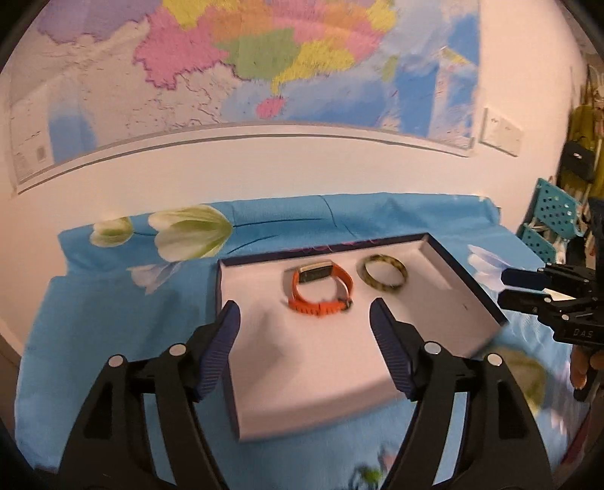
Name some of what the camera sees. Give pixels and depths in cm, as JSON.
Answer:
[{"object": "orange watch", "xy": [320, 289], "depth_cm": 25.5}, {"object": "tray", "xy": [440, 301], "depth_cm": 24.8}]

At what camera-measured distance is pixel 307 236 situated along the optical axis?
1.146 ft

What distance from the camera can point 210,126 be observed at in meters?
0.251

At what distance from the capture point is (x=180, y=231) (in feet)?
0.969

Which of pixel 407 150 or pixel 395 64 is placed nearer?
pixel 395 64

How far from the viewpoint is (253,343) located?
0.194 m

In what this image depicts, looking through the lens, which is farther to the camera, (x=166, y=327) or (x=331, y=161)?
(x=331, y=161)

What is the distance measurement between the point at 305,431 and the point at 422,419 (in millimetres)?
138

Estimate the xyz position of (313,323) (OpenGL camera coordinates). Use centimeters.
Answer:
(0.9, -8.0, -21.8)

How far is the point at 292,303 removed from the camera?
22.5 cm

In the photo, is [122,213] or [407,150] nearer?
[122,213]

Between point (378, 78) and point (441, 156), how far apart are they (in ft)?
0.672

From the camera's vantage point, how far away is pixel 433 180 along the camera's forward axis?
0.402 metres

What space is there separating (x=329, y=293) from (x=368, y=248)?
8.7cm

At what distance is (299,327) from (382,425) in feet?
0.402

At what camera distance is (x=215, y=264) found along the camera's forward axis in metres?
0.268

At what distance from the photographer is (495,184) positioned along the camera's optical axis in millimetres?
468

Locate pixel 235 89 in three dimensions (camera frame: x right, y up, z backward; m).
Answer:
(-0.084, 0.189, -0.231)
